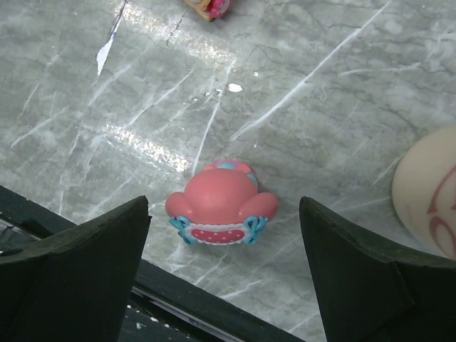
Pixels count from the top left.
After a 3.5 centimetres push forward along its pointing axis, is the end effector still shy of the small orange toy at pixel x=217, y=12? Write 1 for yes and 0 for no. 1
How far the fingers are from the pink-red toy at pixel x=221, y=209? 1.7 centimetres.
